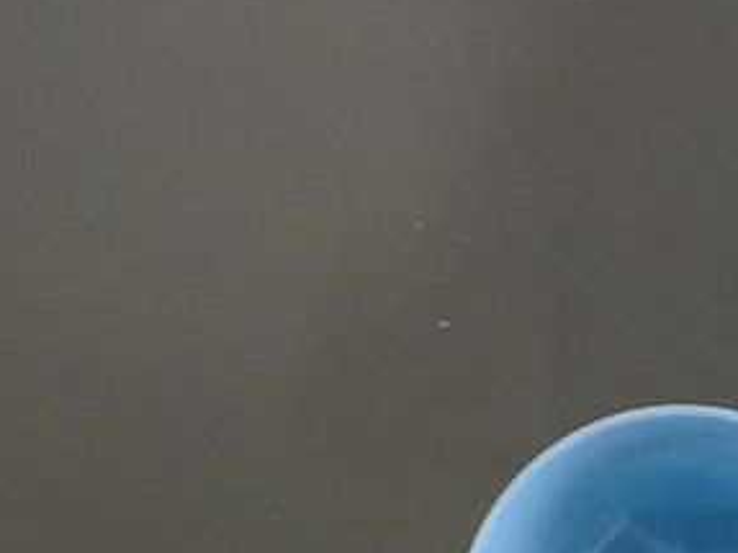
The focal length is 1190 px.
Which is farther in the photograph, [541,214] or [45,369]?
[45,369]

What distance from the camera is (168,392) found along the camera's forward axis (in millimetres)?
322

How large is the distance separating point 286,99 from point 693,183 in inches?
4.56

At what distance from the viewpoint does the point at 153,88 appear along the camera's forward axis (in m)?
0.349

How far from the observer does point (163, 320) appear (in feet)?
1.076

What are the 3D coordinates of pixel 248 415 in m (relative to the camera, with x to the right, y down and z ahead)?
(-0.031, 0.035, 0.313)

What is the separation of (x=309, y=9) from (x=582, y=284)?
4.54 inches

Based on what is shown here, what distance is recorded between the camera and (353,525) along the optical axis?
297 millimetres

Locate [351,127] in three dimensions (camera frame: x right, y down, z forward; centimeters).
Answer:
(-0.5, -4.1, 32.6)

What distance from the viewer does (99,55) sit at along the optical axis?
1.175 ft

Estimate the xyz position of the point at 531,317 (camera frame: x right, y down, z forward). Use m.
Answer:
(0.041, 0.010, 0.297)

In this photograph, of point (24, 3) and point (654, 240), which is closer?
point (654, 240)

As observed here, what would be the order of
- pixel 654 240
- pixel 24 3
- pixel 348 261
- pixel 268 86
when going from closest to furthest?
pixel 654 240 → pixel 348 261 → pixel 268 86 → pixel 24 3

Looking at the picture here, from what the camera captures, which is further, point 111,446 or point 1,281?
point 1,281

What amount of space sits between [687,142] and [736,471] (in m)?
0.107

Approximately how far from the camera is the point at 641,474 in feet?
0.729

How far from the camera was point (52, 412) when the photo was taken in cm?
33.1

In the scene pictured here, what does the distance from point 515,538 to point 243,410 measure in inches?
4.66

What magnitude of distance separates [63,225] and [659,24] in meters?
0.176

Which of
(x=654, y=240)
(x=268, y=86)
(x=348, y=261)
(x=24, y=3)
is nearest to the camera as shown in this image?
(x=654, y=240)

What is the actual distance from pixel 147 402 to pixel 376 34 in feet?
0.387

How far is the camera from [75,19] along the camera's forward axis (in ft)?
1.195

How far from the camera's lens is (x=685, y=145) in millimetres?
296
